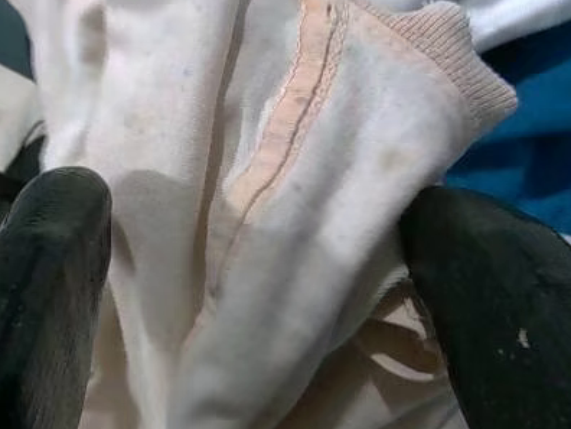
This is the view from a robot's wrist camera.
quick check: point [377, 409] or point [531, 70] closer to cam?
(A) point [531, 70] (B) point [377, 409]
B
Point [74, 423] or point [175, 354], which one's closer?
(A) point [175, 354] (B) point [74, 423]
B
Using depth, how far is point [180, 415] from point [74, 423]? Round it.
1 inch
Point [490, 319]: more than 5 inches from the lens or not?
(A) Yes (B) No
B
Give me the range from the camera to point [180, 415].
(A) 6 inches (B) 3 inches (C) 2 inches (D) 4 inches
D
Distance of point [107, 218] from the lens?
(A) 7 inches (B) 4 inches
B
